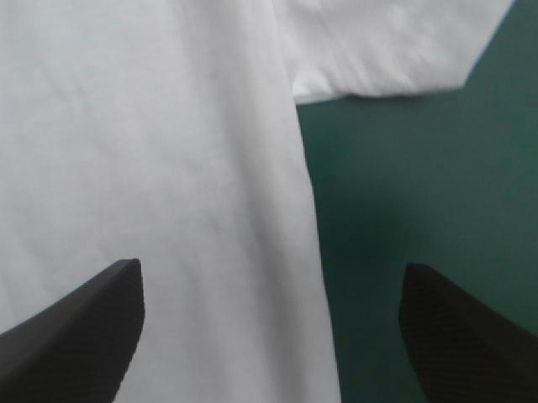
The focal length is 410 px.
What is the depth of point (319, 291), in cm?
16.4
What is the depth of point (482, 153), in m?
0.161
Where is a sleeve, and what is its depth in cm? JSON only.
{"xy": [387, 50], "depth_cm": 16.1}
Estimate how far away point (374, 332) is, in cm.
17.0
